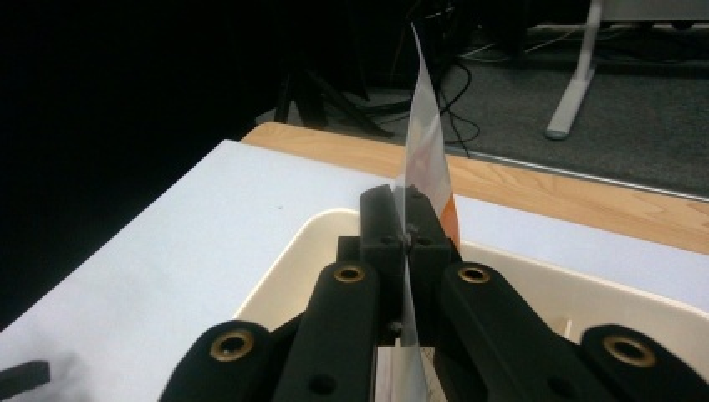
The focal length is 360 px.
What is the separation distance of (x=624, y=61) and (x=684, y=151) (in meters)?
0.63

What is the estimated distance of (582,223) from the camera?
0.34 metres

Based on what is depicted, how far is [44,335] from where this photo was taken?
14.25 inches

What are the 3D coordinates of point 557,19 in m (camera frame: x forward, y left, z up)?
(1.861, -1.051, 0.935)

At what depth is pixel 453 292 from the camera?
67 millimetres

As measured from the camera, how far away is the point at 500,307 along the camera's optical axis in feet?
0.20

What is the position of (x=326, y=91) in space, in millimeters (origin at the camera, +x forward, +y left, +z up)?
(1481, 110, 444)

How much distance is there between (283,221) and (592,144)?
1.31m

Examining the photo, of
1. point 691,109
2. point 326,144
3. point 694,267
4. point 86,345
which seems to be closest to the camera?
point 694,267

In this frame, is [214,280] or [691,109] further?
[691,109]

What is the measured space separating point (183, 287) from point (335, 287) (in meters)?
0.35

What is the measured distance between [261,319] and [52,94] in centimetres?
68.4

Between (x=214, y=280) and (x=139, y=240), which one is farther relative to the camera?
(x=139, y=240)

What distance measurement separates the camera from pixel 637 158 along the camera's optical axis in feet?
3.95

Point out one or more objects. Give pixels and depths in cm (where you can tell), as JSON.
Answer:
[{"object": "packet", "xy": [423, 151]}, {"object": "bin", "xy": [310, 252], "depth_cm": 26.4}]

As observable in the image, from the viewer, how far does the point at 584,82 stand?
148.4 centimetres

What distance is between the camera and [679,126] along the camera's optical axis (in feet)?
4.14

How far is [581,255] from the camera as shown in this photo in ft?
0.98
